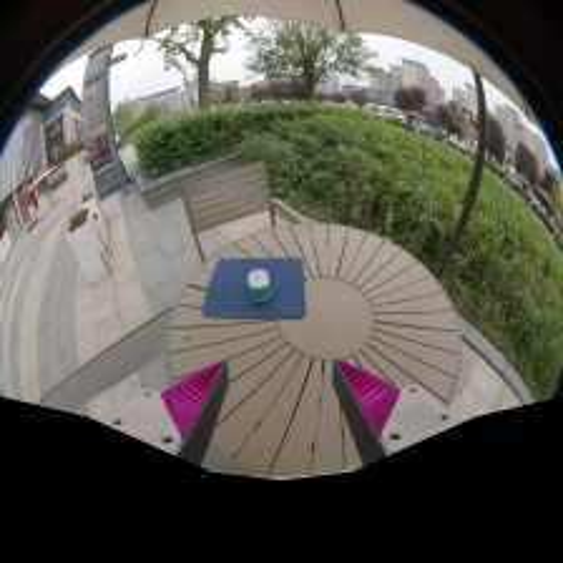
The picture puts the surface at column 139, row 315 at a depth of 1382 mm.
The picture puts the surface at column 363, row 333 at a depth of 479 mm.
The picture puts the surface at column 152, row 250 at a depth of 1907 mm.
